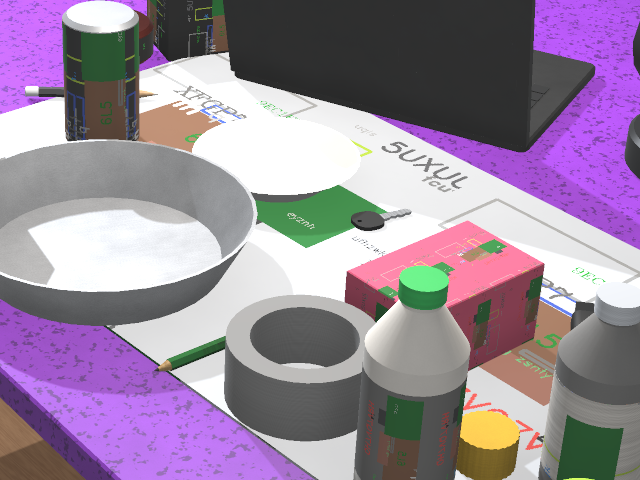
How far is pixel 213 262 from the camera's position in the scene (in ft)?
4.165

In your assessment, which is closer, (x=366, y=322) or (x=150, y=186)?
(x=366, y=322)

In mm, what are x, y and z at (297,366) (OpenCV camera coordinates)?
(-16, 91, 1159)

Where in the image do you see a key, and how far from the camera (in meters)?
(375, 219), 1.344 meters

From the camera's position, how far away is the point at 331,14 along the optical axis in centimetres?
146.8

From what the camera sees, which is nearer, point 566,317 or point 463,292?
point 463,292

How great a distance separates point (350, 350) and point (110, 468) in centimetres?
19.3

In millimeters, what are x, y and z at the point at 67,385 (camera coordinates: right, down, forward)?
(-177, 102, 1128)

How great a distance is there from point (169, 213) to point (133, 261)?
82mm

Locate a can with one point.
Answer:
(101, 71)

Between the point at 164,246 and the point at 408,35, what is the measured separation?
318 mm

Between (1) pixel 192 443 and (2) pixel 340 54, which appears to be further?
(2) pixel 340 54

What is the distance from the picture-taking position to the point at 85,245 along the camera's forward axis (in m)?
1.281

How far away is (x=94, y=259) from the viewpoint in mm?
1264

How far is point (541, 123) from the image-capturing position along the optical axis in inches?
59.09

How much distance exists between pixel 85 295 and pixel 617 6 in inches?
34.53

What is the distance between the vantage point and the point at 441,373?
0.969m

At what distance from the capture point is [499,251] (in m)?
1.183

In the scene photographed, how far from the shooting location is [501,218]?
1365 millimetres
